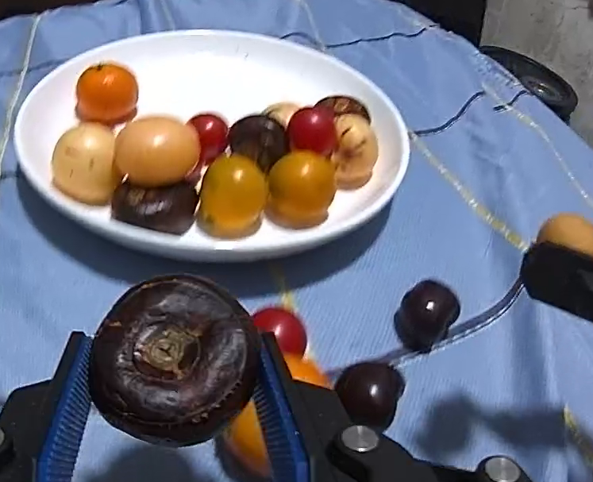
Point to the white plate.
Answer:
(377, 188)

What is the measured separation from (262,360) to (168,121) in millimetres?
169

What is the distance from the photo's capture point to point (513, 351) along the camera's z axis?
246mm

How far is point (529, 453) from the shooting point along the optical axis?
20.5cm

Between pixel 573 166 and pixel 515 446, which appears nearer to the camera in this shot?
pixel 515 446

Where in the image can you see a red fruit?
(283,327)

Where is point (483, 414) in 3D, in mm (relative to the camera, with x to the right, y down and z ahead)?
(97, 84, 222)

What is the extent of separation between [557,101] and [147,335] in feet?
4.88

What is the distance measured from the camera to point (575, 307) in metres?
0.13

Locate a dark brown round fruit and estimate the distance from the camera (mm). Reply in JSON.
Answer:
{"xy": [175, 359], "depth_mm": 104}

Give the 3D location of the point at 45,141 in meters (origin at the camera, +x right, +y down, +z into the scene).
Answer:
(-0.155, -0.063, 0.273)

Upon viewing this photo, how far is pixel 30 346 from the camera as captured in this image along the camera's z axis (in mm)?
199

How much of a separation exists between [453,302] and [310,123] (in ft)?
0.41

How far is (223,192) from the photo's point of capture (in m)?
0.24

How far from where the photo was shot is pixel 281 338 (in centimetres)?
20.1

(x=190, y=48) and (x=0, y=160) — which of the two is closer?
(x=0, y=160)

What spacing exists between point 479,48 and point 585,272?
1.55 m

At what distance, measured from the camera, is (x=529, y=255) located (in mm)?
140

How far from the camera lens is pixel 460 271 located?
0.941 feet

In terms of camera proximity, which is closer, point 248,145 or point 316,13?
point 248,145
